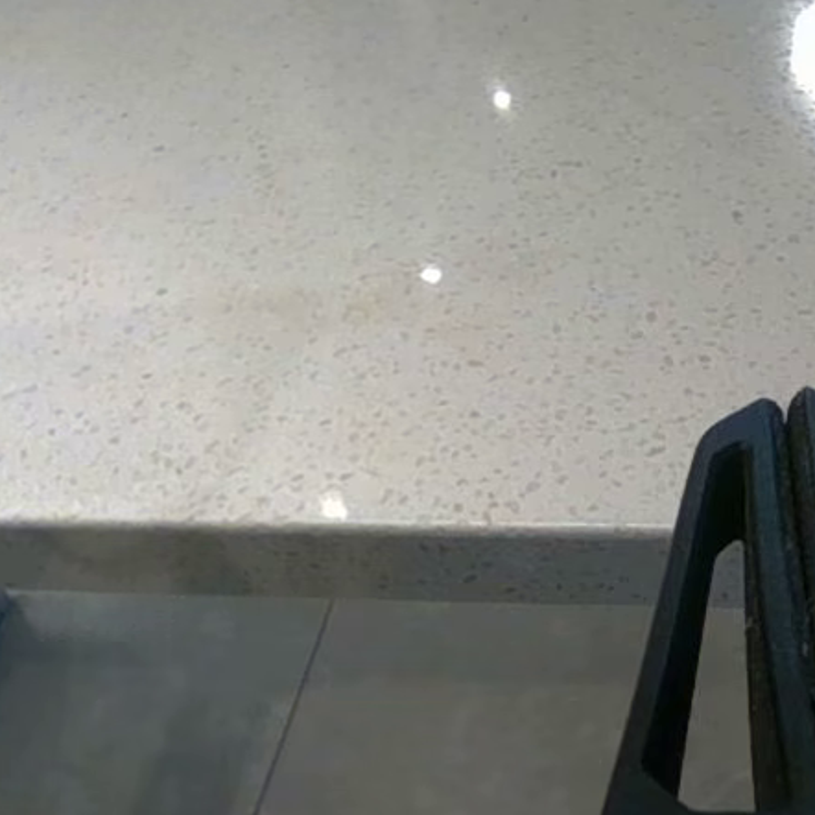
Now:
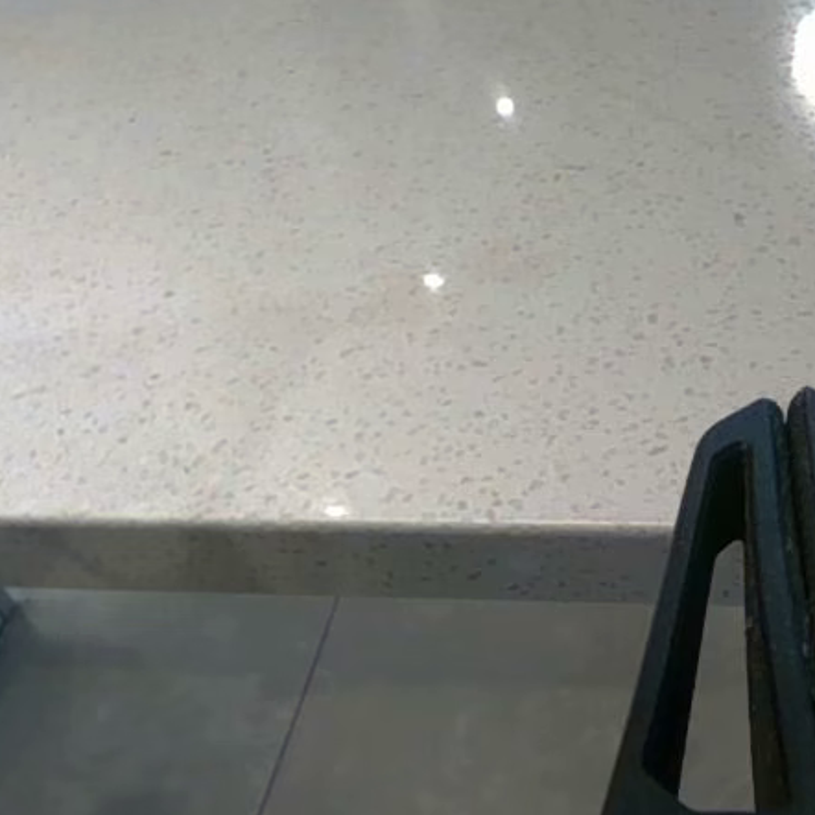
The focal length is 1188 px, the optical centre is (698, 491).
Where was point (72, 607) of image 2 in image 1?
[69, 604]
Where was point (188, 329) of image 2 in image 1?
[181, 327]
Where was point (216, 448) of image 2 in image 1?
[209, 449]
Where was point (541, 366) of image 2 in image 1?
[537, 365]
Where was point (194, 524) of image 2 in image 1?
[187, 526]
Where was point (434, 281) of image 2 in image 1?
[429, 278]
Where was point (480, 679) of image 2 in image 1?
[478, 675]
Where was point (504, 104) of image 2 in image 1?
[500, 98]
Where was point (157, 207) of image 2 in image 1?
[150, 203]
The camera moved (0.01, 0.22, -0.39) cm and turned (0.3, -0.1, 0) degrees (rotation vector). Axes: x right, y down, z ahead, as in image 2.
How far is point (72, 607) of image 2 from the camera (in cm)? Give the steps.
Match in image 1: (69, 604)
Lens distortion: small
Corrected for the turn = (69, 604) rotated by (-0.3, 0.1, 0) degrees = (71, 610)
Parallax in y = 610 - 607 = 3 px, too small to triangulate
Estimated depth: about 138.7 cm
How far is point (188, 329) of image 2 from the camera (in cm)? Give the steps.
Match in image 1: (181, 327)
Lens distortion: small
Corrected for the turn = (181, 327) rotated by (-0.3, 0.1, 0) degrees = (184, 333)
Parallax in x = 184 - 188 = -4 px, too small to triangulate
Estimated depth: about 42.2 cm
